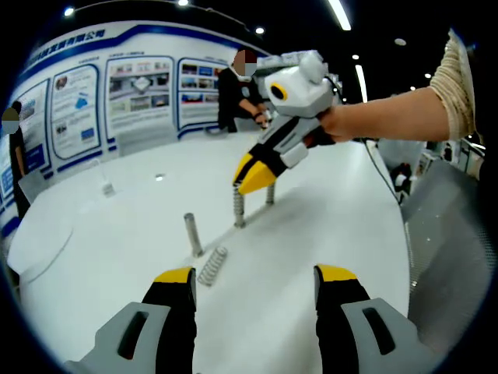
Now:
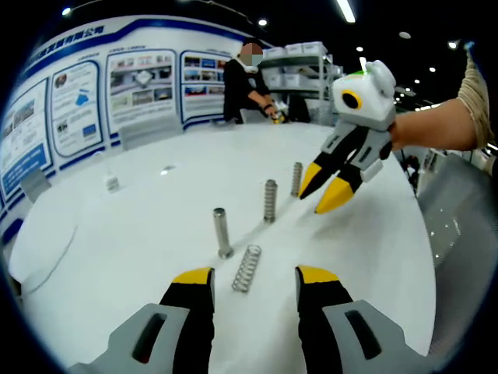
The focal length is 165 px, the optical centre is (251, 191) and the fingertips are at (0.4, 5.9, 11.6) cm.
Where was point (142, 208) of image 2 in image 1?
[133, 212]
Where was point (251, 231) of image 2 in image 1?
[222, 234]
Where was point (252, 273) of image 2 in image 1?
[217, 270]
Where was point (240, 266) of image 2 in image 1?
[207, 263]
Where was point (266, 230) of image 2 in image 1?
[236, 233]
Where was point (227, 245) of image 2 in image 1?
[198, 246]
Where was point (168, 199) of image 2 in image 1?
[156, 205]
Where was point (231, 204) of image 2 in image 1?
[207, 210]
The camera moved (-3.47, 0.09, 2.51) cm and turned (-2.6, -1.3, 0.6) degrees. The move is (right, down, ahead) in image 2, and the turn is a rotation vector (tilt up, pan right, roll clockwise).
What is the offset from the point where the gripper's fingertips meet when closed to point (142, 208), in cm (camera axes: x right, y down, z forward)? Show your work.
Same point in image 1: (133, 212)
Lens distortion: too large to triangulate
Depth ≈ 24.3 cm
Right of the camera ≈ -19.2 cm
Down from the camera ≈ 3.0 cm
From the fingertips = (right, down, depth) - fingertips = (-19.2, 3.0, 24.3) - (0.4, 5.9, 11.6) = (-19.6, -2.9, 12.7) cm
Would closing now pinch that exact spot? no
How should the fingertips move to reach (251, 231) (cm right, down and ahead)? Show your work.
Same point in image 1: (222, 234)
Lens distortion: too large to triangulate
Depth ≈ 20.4 cm
Right of the camera = (x - centre x) * depth / focal length = (251 - 251) * 20.4 / 165 = 0.0 cm
Down from the camera = (y - centre y) * depth / focal length = (231 - 191) * 20.4 / 165 = 4.9 cm
From the fingertips = (right, down, depth) - fingertips = (0.0, 4.9, 20.4) - (0.4, 5.9, 11.6) = (-0.4, -1.0, 8.8) cm
Would closing now pinch that exact spot? no
